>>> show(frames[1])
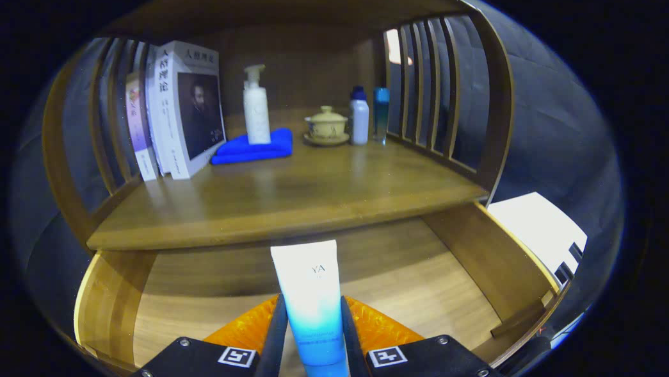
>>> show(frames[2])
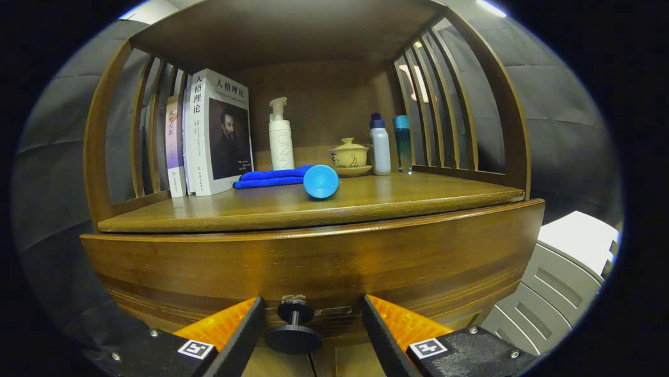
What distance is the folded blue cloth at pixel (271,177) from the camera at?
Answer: ~13.3 inches
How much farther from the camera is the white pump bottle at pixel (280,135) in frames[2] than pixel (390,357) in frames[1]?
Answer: 12.8 inches
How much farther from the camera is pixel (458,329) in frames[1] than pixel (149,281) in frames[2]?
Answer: 1.6 inches
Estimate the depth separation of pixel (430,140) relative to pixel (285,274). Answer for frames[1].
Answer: ~9.3 inches
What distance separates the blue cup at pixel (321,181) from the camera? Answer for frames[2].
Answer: ~7.3 inches
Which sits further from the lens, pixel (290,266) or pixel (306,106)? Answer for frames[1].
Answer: pixel (306,106)
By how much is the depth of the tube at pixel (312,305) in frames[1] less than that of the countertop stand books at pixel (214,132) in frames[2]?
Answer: 7.6 inches
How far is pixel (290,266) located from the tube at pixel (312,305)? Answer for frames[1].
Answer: ~1.3 inches
